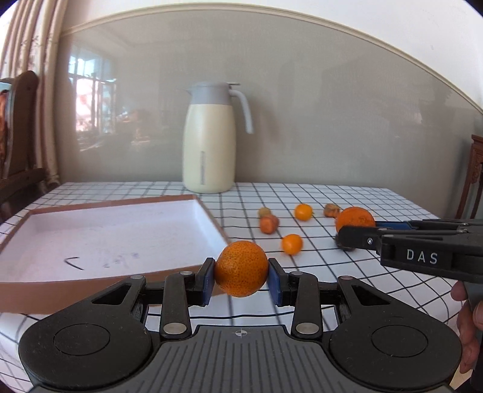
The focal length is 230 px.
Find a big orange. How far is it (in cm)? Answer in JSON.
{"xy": [242, 265], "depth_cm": 12.8}
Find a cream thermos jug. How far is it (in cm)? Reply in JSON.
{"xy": [210, 130], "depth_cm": 49.0}
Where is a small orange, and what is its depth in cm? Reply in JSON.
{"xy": [292, 243], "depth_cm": 30.9}
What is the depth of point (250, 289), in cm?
12.8
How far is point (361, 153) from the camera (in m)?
0.688
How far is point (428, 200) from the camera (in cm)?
80.2
